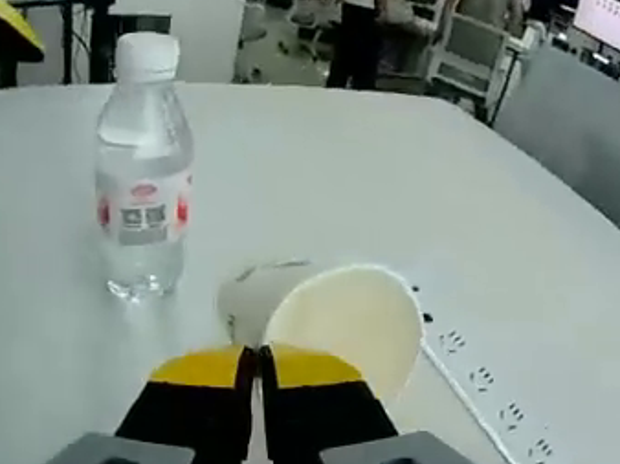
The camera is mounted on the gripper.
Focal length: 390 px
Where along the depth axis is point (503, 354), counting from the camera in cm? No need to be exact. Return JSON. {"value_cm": 31}
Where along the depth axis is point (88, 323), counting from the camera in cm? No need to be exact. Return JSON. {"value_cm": 23}
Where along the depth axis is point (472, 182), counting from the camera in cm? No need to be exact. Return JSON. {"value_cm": 58}
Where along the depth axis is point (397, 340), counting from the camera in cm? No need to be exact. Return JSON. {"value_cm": 15}
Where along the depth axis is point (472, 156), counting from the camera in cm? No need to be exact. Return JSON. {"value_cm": 68}
